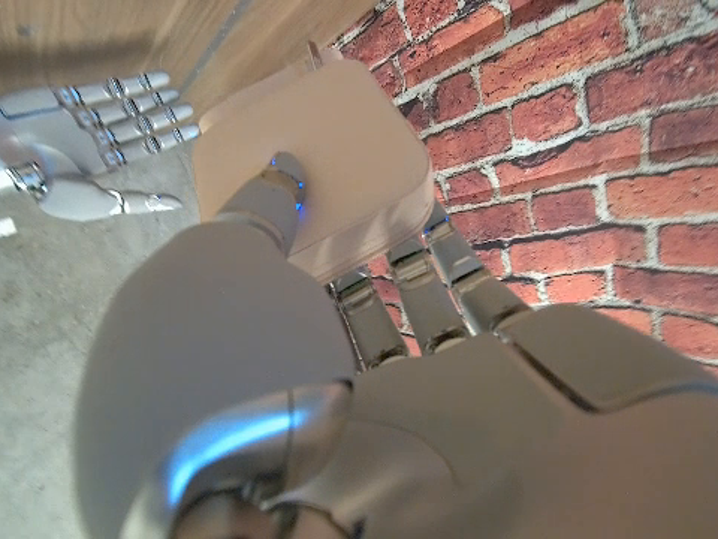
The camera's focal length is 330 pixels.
Query: Kindly provide the distance between the surface at x=8, y=62 and the surface at x=44, y=464. I need it in meters. Answer in JSON.
Result: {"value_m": 0.696}
Query: Kindly provide the distance between the surface at x=8, y=487 and the surface at x=522, y=32. I need it in meters. Answer in JSON.
Result: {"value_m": 1.137}
Query: Kindly provide the distance between the surface at x=516, y=240 and the surface at x=599, y=107. I need it in meters. Answer in JSON.
Result: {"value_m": 0.207}
Query: How far does the camera sit from the surface at x=599, y=107, in meters? Answer in JSON.
Result: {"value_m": 0.463}
Query: State how much farther from the camera the surface at x=44, y=464 is than the surface at x=8, y=62. I need it in meters. Answer in JSON.
Result: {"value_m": 0.311}
Query: Please report the distance between the lens and the surface at x=5, y=454. I need it in meters. Answer in JSON.
Result: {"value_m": 0.609}
